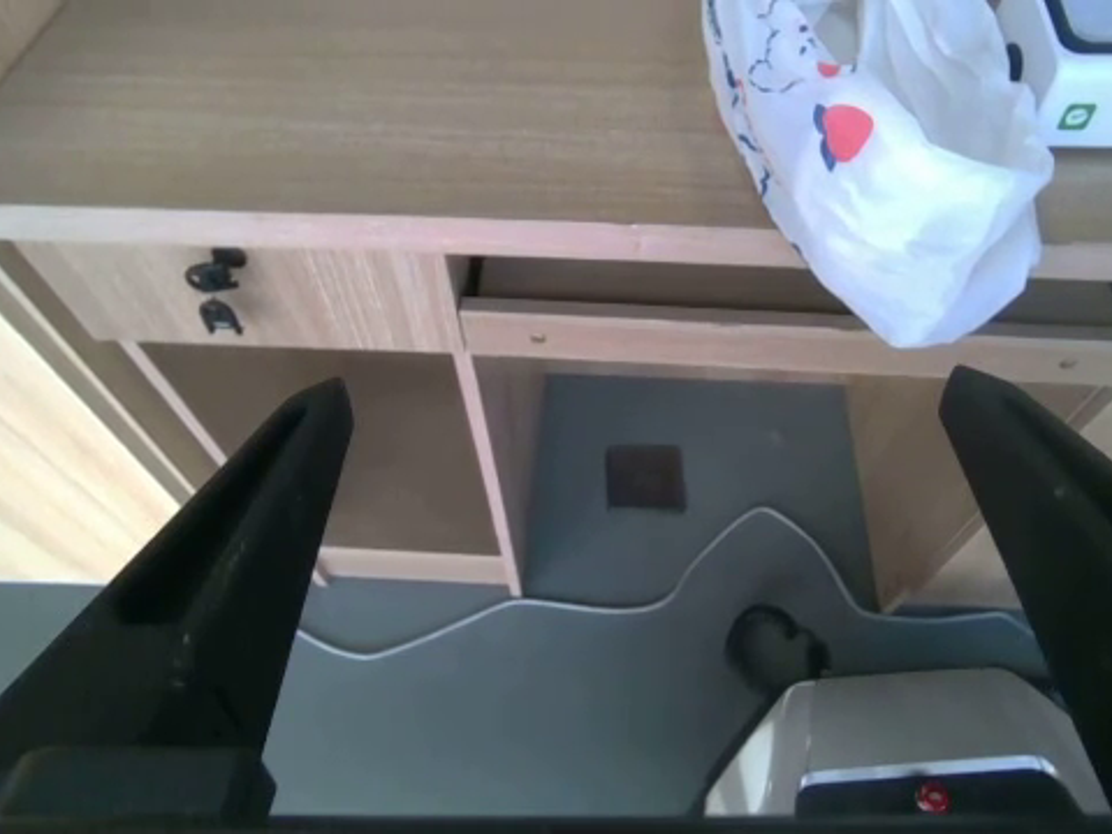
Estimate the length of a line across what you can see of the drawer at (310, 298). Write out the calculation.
Real size ≈ 26.9 cm
Opposite edges: (57, 291), (455, 303)
Size in pixels = √((455 − 57)² + (303 − 291)²) = 398 px
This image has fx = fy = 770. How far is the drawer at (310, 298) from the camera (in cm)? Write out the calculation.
Depth = focal length × real size ÷ size in pixels = 770 × 26.9 ÷ 398 = 52.0 cm
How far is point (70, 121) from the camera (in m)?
0.47
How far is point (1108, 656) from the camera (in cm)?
9.0
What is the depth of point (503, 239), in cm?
43.2
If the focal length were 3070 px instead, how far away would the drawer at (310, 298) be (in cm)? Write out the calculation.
Depth = focal length × real size ÷ size in pixels = 3070 × 26.9 ÷ 398 = 207.5 cm
